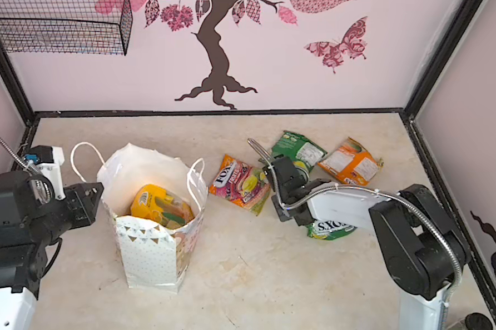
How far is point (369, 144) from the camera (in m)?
1.16
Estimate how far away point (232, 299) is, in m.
0.88
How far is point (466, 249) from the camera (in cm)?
53.9
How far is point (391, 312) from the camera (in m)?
0.87
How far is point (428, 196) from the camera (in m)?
0.56
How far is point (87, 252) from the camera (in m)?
0.94
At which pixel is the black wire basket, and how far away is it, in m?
(90, 6), 0.956 m
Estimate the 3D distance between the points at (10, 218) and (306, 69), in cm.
91.0
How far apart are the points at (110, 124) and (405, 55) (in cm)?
88.4
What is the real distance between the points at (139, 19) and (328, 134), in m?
0.62
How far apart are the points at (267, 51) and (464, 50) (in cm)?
51.4
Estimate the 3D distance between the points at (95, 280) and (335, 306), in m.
0.53
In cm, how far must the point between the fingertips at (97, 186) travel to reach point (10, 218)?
22.3
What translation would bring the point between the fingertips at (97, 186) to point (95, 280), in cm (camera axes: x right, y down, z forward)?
-4.4, 22.3, 15.6
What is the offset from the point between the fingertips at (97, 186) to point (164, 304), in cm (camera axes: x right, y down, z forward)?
11.4, 26.5, 12.4
